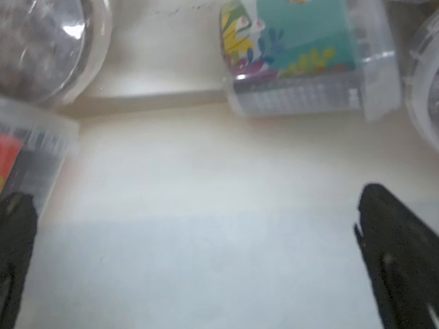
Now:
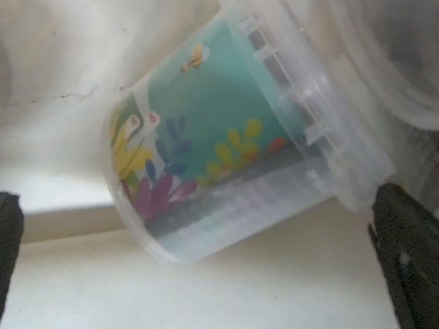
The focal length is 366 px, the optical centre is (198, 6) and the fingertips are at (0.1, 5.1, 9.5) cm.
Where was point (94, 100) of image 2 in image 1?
[178, 16]
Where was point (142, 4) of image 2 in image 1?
out of view
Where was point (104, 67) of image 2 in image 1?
out of view
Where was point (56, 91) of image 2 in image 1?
[152, 8]
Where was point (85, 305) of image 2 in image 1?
[178, 144]
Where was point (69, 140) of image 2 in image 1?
[160, 44]
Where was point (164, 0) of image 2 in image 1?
out of view
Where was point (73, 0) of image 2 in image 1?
out of view
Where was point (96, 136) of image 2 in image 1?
[180, 41]
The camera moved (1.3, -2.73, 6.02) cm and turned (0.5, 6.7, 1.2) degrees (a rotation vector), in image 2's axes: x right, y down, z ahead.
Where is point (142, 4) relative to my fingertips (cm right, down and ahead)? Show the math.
In image 1: out of view, so can't triangulate
Estimated depth ≈ 15.3 cm
Right of the camera = (x - centre x) * depth / focal length = (142 - 198) * 15.3 / 366 = -2.3 cm
Down from the camera = (y - centre y) * depth / focal length = (4 - 6) * 15.3 / 366 = -0.1 cm
From the fingertips = (right, down, depth) - fingertips = (-2.3, -0.1, 15.3) - (0.1, 5.1, 9.5) = (-2.4, -5.2, 5.8) cm
If I closed now, would that point be between the fingertips? no
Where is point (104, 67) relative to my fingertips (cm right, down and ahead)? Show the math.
In image 1: out of view, so can't triangulate
Estimated depth ≈ 15.7 cm
Right of the camera ≈ -4.0 cm
Down from the camera ≈ 2.4 cm
From the fingertips = (right, down, depth) - fingertips = (-4.0, 2.4, 15.7) - (0.1, 5.1, 9.5) = (-4.1, -2.7, 6.2) cm
If I closed now, would that point be between the fingertips? no
